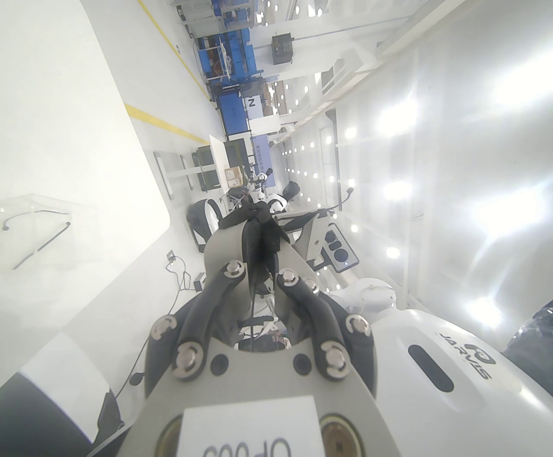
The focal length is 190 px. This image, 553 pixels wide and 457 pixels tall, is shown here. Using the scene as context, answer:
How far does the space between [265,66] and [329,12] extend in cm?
174.2

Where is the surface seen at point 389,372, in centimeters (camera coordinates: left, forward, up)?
(-20.0, 31.1, -23.5)

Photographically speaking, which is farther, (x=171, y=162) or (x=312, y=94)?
(x=312, y=94)

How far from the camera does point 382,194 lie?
4688mm

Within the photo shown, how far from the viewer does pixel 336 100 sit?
19.081 ft

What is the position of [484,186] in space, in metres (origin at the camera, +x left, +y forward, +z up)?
(-3.306, 2.911, 0.608)

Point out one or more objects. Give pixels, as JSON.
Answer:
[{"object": "clear box", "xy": [78, 208]}, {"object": "zip tie", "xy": [251, 299]}]

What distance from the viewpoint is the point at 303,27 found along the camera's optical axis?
449.5cm

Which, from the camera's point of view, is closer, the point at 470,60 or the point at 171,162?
the point at 171,162

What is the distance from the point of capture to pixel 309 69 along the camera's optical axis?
16.730ft

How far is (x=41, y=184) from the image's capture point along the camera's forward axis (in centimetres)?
28.8

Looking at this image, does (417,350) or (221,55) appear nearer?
(417,350)

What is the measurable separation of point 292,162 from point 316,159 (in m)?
0.82

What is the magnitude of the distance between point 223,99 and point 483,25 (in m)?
5.23

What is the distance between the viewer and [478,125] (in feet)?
9.39

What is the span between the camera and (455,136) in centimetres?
314.9

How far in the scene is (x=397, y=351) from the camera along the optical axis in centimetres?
33.3

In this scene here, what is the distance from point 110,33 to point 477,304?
595.1 centimetres
